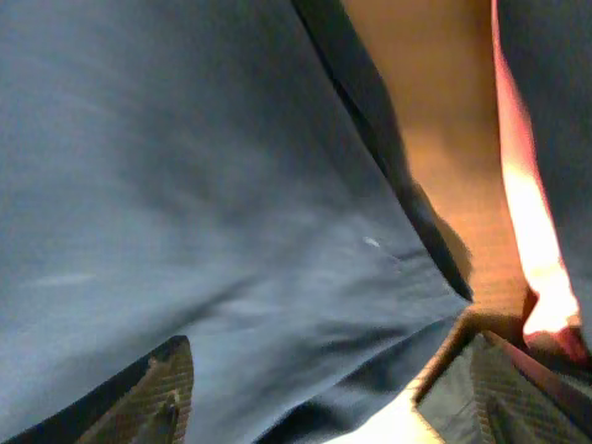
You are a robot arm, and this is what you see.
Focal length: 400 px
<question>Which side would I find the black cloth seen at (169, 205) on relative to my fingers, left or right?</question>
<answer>Left.</answer>
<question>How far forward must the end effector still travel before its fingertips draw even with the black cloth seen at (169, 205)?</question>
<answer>3 in.</answer>
